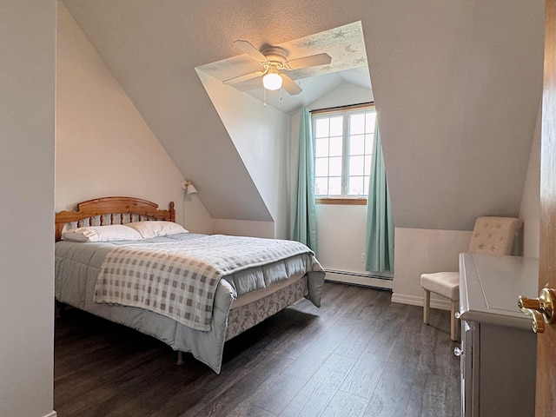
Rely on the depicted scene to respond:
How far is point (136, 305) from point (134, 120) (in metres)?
2.56

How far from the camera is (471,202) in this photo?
3158 mm

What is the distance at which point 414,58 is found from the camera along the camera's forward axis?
7.65 feet

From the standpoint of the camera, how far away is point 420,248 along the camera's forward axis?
11.9 feet

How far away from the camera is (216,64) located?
10.0 ft

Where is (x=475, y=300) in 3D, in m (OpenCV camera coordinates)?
(0.71, 0.33, 1.12)

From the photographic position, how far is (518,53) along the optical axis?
82.6 inches

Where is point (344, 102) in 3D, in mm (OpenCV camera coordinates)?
(933, -1482, 4387)

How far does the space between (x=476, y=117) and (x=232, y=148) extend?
8.30 ft

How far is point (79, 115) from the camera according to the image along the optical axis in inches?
132

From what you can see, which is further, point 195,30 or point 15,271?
point 195,30

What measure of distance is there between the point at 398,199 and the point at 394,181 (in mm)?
260

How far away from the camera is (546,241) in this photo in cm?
69

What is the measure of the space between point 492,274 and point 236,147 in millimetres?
2970

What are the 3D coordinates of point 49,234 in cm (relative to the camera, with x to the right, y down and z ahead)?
(-112, 13, 152)

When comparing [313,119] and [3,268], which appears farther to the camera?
[313,119]

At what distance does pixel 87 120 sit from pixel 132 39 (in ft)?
3.34

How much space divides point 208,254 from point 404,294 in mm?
2502

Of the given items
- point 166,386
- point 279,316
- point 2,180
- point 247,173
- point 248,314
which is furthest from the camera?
point 247,173

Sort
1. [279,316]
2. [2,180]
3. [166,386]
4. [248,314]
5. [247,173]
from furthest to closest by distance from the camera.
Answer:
[247,173] → [279,316] → [248,314] → [166,386] → [2,180]

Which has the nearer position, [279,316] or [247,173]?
[279,316]

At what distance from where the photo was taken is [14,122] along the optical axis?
4.55 feet

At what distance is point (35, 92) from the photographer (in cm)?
146
